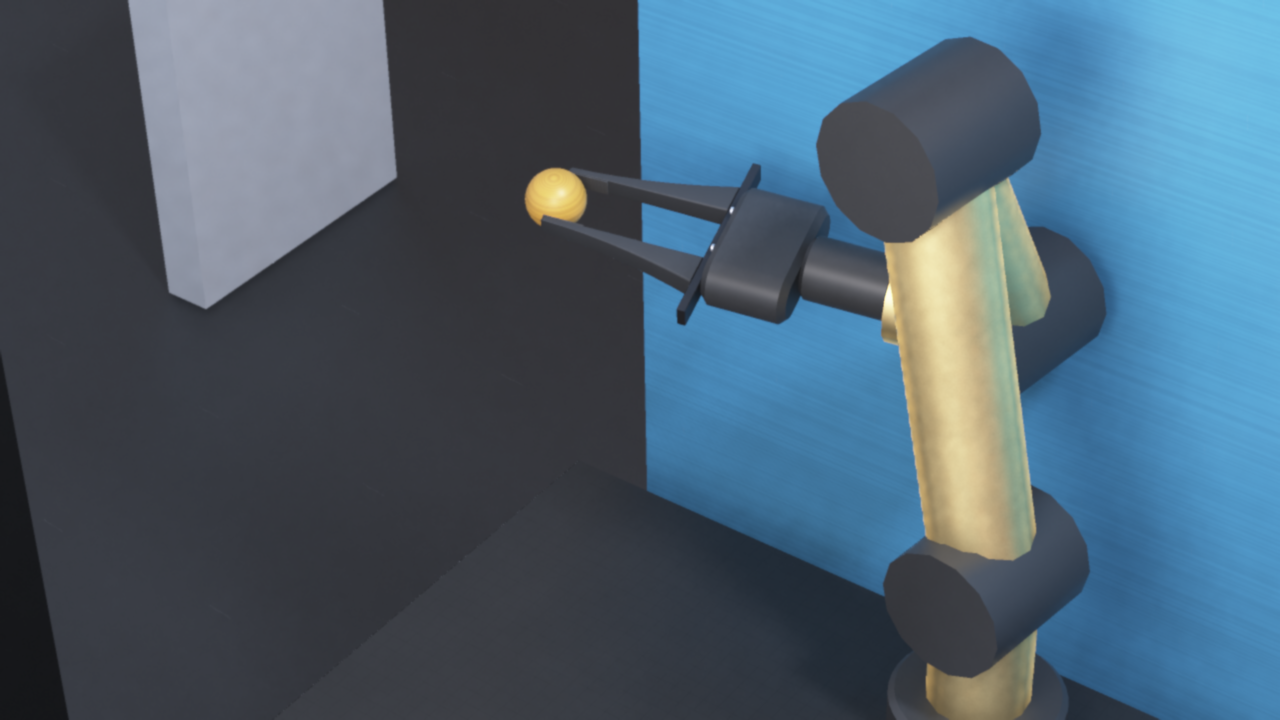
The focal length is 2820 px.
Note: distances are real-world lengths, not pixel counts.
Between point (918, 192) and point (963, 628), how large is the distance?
11.39 inches

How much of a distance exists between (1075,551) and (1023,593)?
0.170 feet

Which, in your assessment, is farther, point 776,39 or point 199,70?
point 199,70

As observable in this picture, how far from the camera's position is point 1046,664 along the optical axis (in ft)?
5.831

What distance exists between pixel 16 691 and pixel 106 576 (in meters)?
0.557

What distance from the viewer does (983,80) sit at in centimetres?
154.7

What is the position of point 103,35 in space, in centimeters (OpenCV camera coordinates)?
(-80.5, -48.7, 423.7)

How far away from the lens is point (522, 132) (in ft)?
13.110

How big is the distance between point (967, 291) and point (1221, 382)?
0.253m

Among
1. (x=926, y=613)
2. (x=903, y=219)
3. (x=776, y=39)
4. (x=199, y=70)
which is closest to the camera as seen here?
(x=903, y=219)

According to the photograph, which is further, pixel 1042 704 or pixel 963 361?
pixel 1042 704

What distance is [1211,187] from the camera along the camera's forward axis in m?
1.681

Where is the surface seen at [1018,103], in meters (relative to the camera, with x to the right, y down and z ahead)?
(0.208, -0.141, 1.554)

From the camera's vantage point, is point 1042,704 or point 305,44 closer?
point 1042,704

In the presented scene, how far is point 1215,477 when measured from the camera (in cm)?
179.2

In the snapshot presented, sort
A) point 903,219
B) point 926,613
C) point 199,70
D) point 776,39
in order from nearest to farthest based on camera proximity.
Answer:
1. point 903,219
2. point 926,613
3. point 776,39
4. point 199,70

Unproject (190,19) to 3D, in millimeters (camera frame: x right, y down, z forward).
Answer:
(-546, -414, 3432)

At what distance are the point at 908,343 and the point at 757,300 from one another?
0.557 feet

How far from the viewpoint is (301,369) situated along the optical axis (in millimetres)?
3549

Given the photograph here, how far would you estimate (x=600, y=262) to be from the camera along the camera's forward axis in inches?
146.86

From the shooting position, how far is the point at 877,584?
6.676 feet

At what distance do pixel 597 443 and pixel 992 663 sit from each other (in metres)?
1.774

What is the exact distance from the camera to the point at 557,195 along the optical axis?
1.812m
